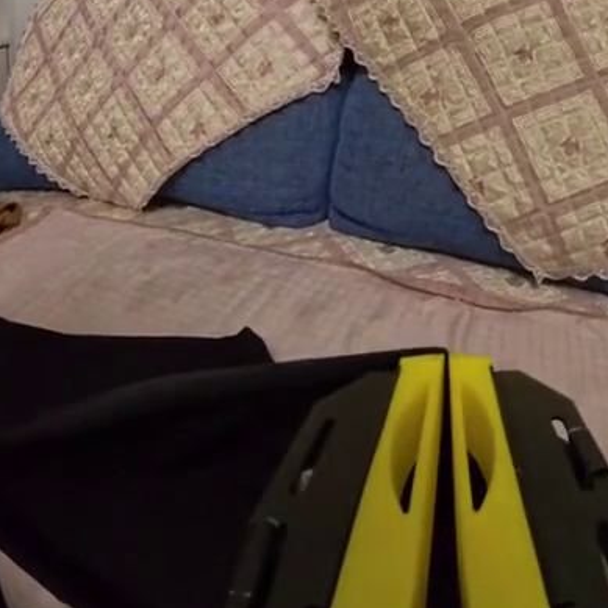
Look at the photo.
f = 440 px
Measured from the camera, the point at x=246, y=350 is 19.6in away.
The range offset of the point at x=296, y=232 beyond the point at x=335, y=299 is 8.1in.
The point at x=247, y=86 sits 30.6in from the camera.
